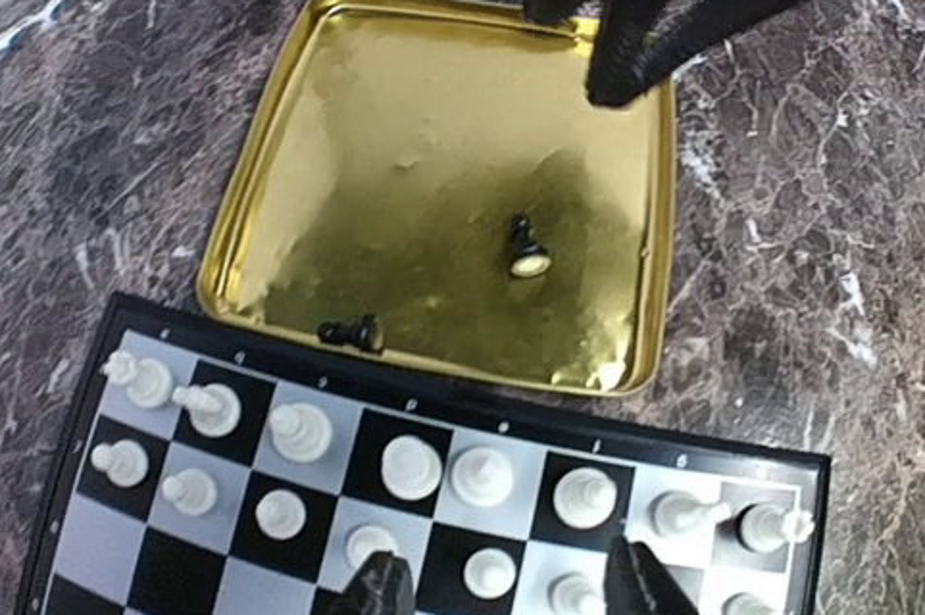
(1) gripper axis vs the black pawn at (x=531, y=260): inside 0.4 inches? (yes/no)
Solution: No
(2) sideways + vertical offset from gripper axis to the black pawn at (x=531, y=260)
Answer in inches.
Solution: Right: 0.4 inches, down: 1.0 inches
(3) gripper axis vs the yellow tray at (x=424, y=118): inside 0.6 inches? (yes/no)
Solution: No
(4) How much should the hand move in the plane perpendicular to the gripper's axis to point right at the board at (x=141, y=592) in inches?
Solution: Left: 4.8 inches, down: 3.9 inches
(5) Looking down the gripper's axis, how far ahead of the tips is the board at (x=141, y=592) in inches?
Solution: Approximately 1.9 inches
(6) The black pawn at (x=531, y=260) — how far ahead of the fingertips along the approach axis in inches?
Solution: Approximately 6.2 inches
